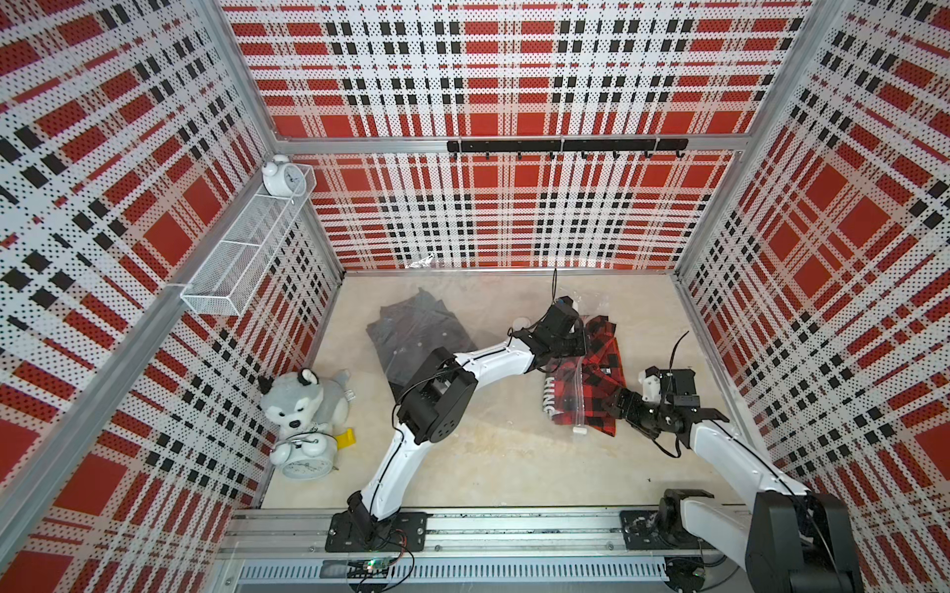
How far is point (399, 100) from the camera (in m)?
0.847
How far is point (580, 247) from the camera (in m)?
1.246
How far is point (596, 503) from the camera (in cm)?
79.1
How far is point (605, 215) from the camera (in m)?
1.133
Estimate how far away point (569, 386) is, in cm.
91.2
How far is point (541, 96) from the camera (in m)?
0.843
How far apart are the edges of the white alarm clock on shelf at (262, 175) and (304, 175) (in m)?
0.087
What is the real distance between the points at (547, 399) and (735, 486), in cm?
45.3
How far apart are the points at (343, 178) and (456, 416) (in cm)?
78.0
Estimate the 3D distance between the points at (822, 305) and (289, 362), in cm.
127.4
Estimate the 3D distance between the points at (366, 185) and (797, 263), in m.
1.087
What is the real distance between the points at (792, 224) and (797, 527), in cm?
67.9
